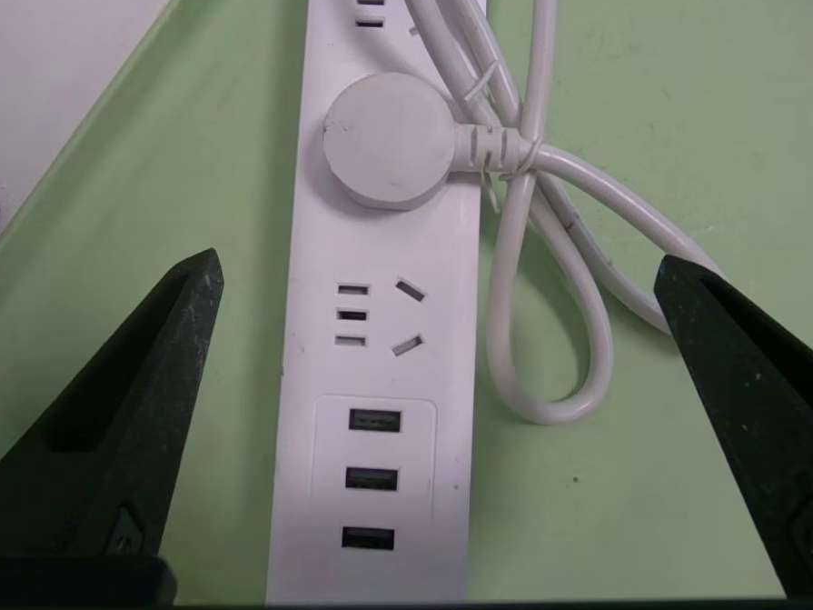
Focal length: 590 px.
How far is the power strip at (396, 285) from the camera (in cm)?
14.8
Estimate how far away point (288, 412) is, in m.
0.145
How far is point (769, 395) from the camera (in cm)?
8.6
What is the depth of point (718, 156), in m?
0.180
